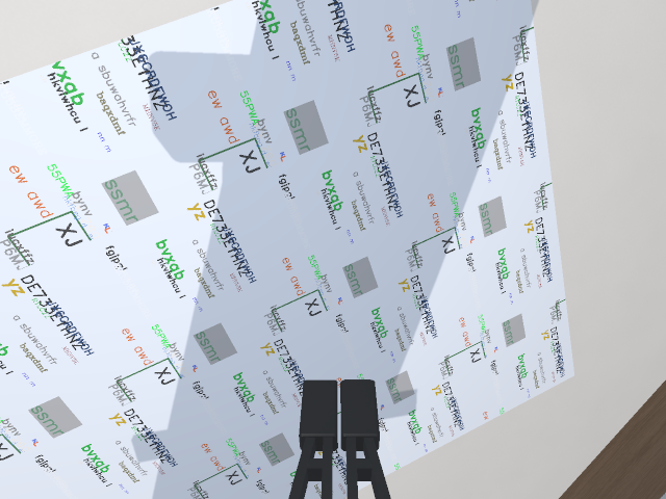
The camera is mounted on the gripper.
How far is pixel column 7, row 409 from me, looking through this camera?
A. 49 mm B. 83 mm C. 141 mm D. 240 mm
C

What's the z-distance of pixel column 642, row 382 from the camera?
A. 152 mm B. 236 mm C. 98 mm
B

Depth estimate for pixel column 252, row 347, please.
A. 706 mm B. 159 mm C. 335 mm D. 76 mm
B

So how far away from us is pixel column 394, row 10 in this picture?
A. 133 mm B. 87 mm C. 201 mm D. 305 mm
A

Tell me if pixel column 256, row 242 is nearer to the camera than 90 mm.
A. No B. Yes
A

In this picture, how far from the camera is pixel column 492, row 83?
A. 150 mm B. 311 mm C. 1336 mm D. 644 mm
A

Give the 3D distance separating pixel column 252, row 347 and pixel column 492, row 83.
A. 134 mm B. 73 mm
A

